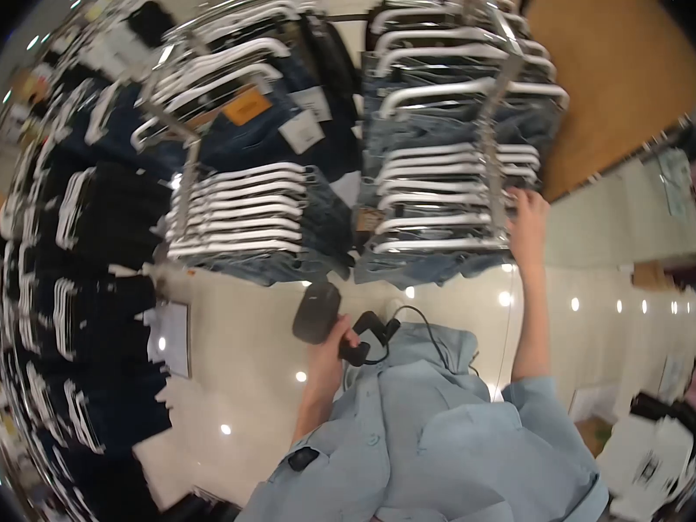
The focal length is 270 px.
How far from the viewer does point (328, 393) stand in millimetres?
387

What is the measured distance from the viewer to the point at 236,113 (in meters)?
0.463

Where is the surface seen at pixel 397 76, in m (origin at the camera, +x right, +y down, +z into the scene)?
(0.082, -0.313, 0.370)

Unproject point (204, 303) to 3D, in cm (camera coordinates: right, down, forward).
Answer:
(-104.2, 30.0, 173.0)

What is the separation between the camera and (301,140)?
599 mm

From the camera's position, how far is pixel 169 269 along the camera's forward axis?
187.8 centimetres

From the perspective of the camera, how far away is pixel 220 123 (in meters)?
0.474

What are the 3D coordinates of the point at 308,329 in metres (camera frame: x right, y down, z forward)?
(-0.061, 0.104, 0.398)

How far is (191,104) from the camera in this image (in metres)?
0.441

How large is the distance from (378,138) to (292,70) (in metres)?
0.245

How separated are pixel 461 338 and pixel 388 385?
23.7cm

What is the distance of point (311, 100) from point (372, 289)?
1.226 m

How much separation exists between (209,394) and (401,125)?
214.7cm

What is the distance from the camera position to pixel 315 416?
1.255 feet

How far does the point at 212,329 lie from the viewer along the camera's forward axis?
1749mm

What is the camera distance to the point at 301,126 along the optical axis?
1.834 feet

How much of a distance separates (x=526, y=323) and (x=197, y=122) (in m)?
0.744

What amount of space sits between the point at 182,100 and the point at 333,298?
477mm
